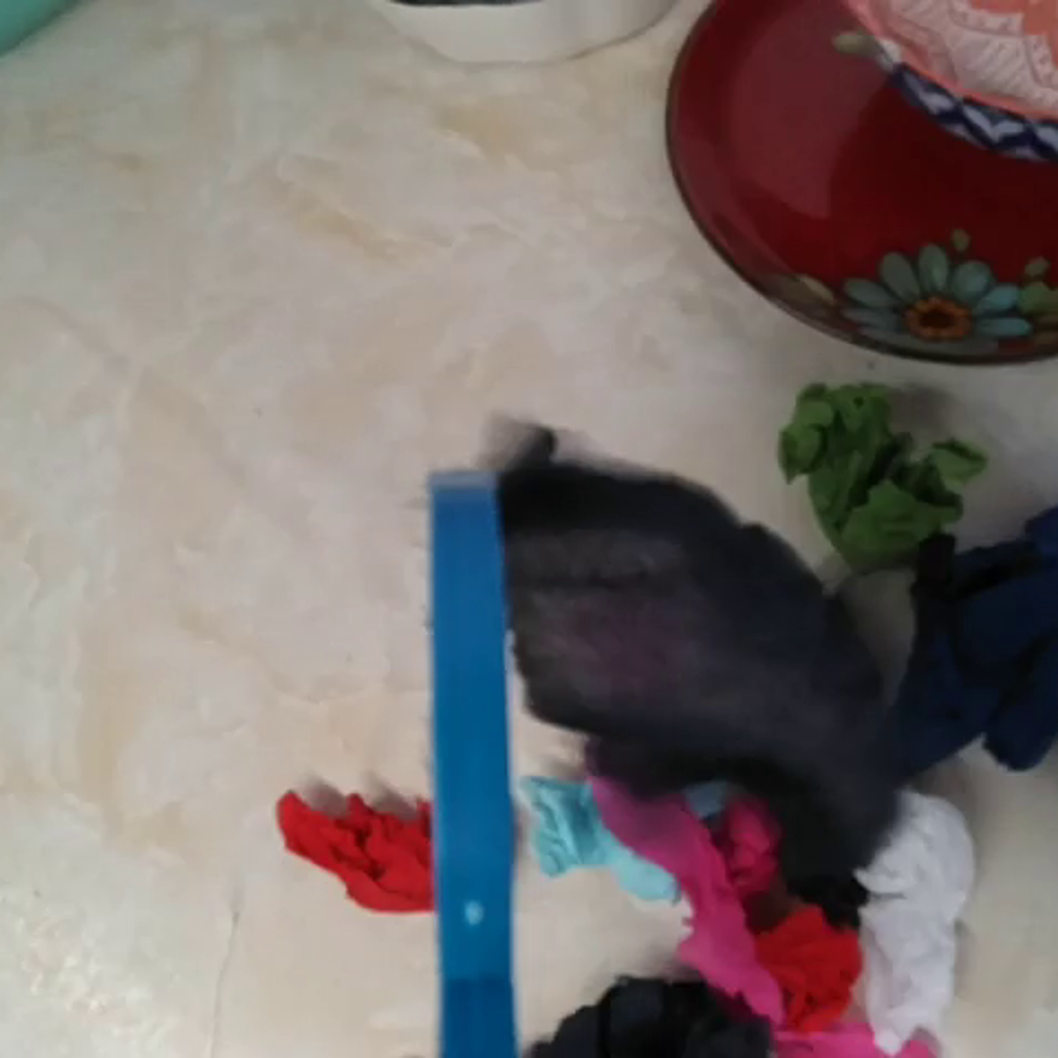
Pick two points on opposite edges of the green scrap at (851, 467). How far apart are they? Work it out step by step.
Real size: about 4.6 cm
Opposite edges: (787, 426), (945, 528)
Apparent size = sqrt((945 - 787)^2 + (528 - 426)^2) = 188 px
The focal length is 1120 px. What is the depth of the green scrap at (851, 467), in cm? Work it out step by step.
Distance = focal length * real size / apparent size = 1120 * 4.6 / 188 = 27.4 cm
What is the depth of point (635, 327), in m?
0.311
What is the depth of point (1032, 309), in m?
0.270
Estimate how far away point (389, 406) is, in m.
0.324
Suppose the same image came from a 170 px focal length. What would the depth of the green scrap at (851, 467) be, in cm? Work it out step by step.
Distance = focal length * real size / apparent size = 170 * 4.6 / 188 = 4.2 cm
